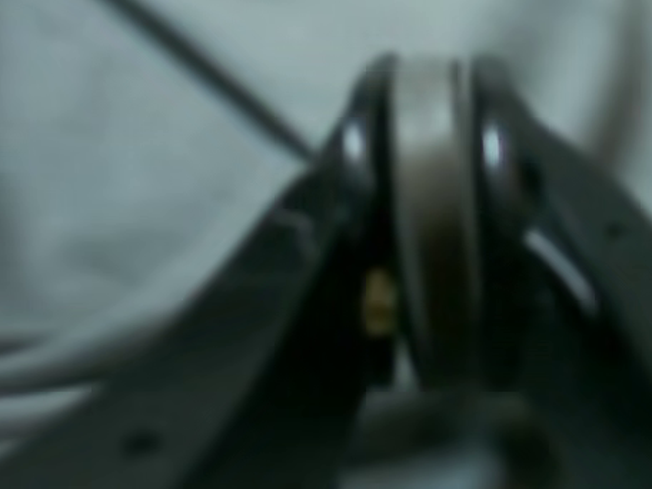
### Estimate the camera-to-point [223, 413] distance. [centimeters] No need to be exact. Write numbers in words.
Six centimetres.

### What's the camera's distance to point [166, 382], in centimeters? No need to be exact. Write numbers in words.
Seven centimetres.

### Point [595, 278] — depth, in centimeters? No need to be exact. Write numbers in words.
Seven centimetres.

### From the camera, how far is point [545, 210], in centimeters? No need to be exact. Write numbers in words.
Eight centimetres.

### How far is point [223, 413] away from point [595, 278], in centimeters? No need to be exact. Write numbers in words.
Four centimetres.

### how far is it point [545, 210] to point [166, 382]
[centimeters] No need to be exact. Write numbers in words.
Four centimetres.

